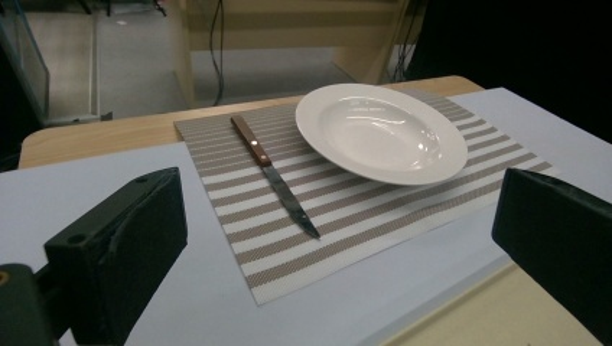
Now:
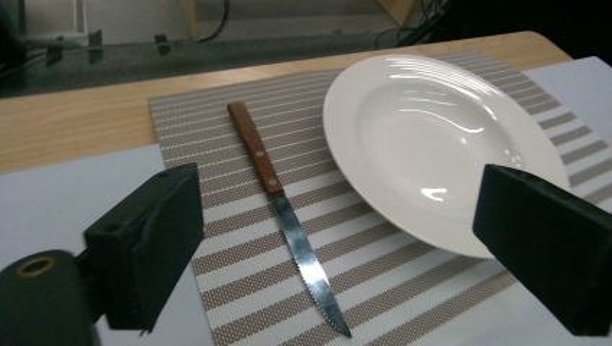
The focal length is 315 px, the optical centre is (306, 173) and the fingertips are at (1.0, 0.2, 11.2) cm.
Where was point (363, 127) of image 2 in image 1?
[324, 125]
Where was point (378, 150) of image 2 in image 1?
[337, 140]
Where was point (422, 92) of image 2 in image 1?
[364, 106]
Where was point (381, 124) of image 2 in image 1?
[337, 126]
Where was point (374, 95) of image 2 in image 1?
[330, 108]
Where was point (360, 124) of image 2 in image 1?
[322, 123]
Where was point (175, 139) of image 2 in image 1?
[195, 138]
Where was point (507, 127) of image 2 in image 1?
[426, 121]
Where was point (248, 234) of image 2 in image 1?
[249, 187]
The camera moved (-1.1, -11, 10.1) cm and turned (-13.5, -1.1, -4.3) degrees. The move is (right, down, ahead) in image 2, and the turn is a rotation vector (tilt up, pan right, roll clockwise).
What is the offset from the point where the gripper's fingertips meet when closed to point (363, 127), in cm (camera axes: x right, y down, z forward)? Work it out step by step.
Match in image 1: (324, 125)
Lens distortion: small
Without the rotation = (324, 125) rotated by (13.5, 1.1, 4.3) degrees = (338, 47)
Shift in y = 47 - 127 = -80 px
Pixels from centre = 47 - 173 = -126 px
Depth = (focal length * move down - pixels from centre * move ahead) / shift = (315 * (-11) - (-126) * 10.1) / (-80) = (-3465 - (-1272.6)) / (-80) = -2192.4 / (-80) = 27.4 cm
Right of the camera = (x - centre x) * depth / focal length = (363 - 306) * 27.4 / 315 = 5.0 cm
Down from the camera = (y - centre y) * depth / focal length = (127 - 173) * 27.4 / 315 = -4.0 cm
Offset = (right, down, depth) - fingertips = (5.0, -4.0, 27.4) - (1.0, 0.2, 11.2) = (4.0, -4.2, 16.2) cm
If I closed now, would that point be between the fingertips? no
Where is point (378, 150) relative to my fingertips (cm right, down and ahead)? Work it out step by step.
Match in image 1: (337, 140)
Lens distortion: small
Without the rotation = (337, 140) rotated by (13.5, 1.1, 4.3) degrees = (350, 64)
Shift in y = 64 - 150 = -86 px
Pixels from centre = 64 - 173 = -109 px
Depth = (focal length * move down - pixels from centre * move ahead) / shift = (315 * (-11) - (-109) * 10.1) / (-86) = (-3465 - (-1100.9)) / (-86) = -2364.1 / (-86) = 27.5 cm
Right of the camera = (x - centre x) * depth / focal length = (378 - 306) * 27.5 / 315 = 6.3 cm
Down from the camera = (y - centre y) * depth / focal length = (150 - 173) * 27.5 / 315 = -2.0 cm
Offset = (right, down, depth) - fingertips = (6.3, -2.0, 27.5) - (1.0, 0.2, 11.2) = (5.3, -2.2, 16.3) cm
If I closed now, would that point be between the fingertips? no
